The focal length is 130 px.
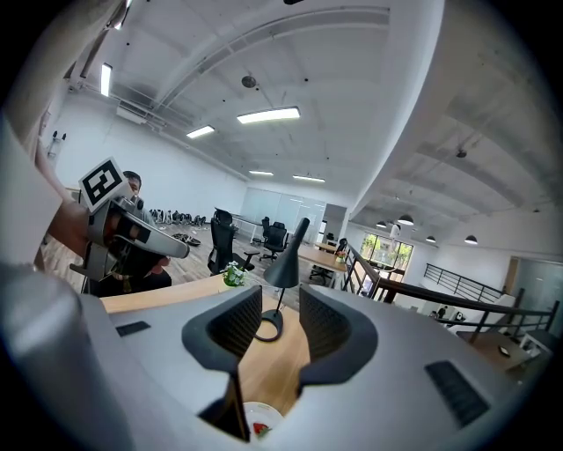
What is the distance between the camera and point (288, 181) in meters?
5.819

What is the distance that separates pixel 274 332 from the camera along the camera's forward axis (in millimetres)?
489

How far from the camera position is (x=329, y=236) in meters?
5.256

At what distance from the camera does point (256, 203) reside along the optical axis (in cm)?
609.9

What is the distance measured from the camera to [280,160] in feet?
17.314

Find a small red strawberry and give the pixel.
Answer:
(259, 431)

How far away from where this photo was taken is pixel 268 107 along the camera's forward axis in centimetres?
242.4

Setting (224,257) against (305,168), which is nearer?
(224,257)

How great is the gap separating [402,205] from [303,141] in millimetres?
4586

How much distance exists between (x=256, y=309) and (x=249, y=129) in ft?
15.045

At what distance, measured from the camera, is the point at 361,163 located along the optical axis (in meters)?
3.483

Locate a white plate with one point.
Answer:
(266, 415)

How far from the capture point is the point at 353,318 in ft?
0.190

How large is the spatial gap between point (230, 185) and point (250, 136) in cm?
273.8

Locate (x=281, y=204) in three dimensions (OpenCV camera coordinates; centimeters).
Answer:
(-7.7, -78.8, 579.4)

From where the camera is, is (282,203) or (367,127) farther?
(282,203)

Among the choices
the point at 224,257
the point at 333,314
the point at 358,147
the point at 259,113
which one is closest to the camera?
the point at 333,314

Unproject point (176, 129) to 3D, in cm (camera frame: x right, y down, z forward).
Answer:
(-347.9, -306.0, 308.1)

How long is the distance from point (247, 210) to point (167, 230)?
11.560 ft
